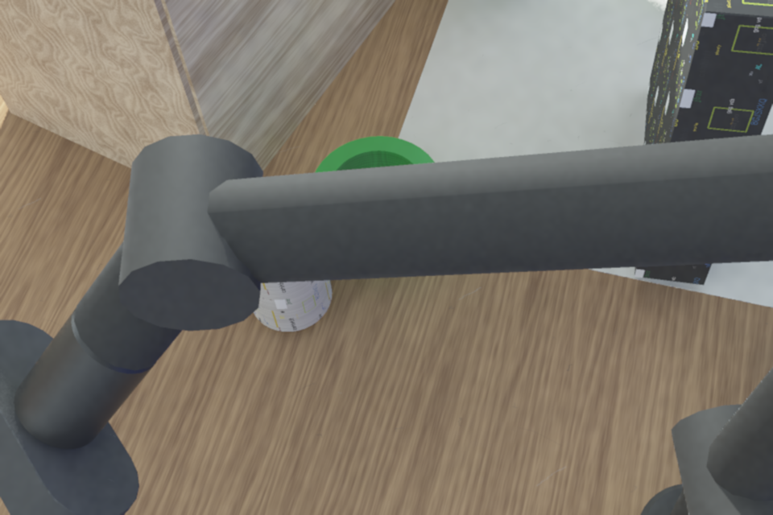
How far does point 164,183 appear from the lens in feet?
1.43

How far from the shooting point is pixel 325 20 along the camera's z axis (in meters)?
0.89

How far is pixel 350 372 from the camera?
79.1 cm

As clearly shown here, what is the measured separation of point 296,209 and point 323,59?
1.743 feet

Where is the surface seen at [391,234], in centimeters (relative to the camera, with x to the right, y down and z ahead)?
(0.2, -0.9, 40.0)

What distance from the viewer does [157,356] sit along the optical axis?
0.48 m

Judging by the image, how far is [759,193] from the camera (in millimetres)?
351

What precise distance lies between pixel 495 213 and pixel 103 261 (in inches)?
21.81

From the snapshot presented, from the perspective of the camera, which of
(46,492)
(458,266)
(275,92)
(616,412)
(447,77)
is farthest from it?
(447,77)

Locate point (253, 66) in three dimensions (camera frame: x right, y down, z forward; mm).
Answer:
(-106, -153, 816)

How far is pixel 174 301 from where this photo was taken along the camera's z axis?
1.446 feet

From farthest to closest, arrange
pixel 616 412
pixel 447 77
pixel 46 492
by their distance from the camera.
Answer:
pixel 447 77, pixel 616 412, pixel 46 492

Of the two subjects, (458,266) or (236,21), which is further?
(236,21)

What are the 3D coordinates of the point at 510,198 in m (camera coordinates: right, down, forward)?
(0.046, -0.022, 0.382)

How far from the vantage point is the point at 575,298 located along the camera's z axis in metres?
0.81

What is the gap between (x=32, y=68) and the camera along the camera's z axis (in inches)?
33.78

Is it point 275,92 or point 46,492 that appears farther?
point 275,92

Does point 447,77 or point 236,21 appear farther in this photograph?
point 447,77

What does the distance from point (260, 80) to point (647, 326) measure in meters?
0.37

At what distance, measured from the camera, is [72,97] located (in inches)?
33.95

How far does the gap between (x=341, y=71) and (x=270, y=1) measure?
171mm

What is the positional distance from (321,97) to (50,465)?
523 mm

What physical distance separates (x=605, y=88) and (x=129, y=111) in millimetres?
421
